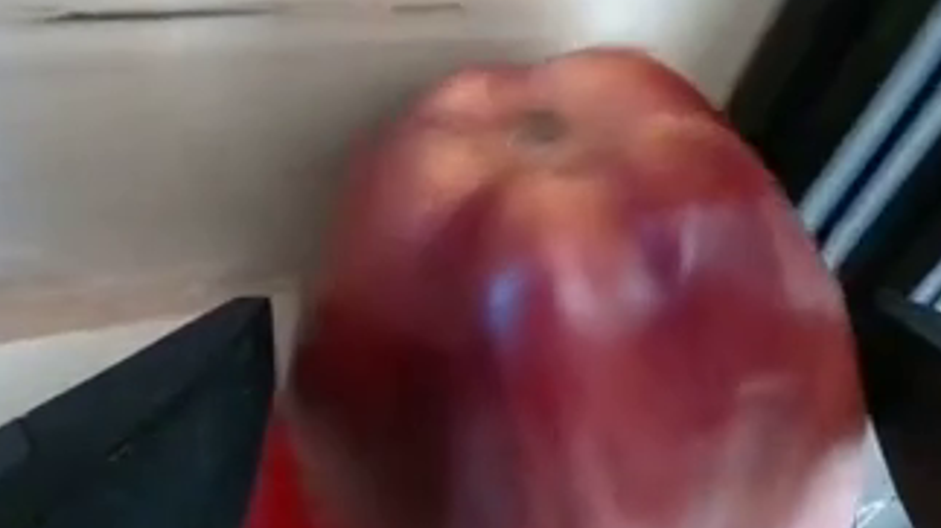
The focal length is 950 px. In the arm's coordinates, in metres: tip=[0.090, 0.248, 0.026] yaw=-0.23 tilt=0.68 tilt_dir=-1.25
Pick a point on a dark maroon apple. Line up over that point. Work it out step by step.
Dark maroon apple: pixel (578, 395)
Spot straight below the gripper: (593, 357)
Error right in the picture ≈ -0.008 m
Error up in the picture ≈ 0.019 m, after correcting for the viewing angle (in raw pixels, the point is below the landing spot)
Picture right, in the arm's axes = (cos(yaw), sin(yaw)) = (cos(-0.23), sin(-0.23)) = (0.974, -0.228)
Picture up, in the arm's axes = (-sin(yaw), cos(yaw)) = (0.228, 0.974)
Move = error right * picture right + error up * picture up = -0.008 * (0.974, -0.228) + 0.019 * (0.228, 0.974) = (-0.003, 0.020) m
Target = tip + move = (0.090, 0.248) + (-0.003, 0.020) = (0.087, 0.268) m
Length of the move = sqrt((-0.003)^2 + 0.020^2) = 0.02022 m
Lined up before moving (within 0.02 m)? 0.02022 >= 0.02, so no
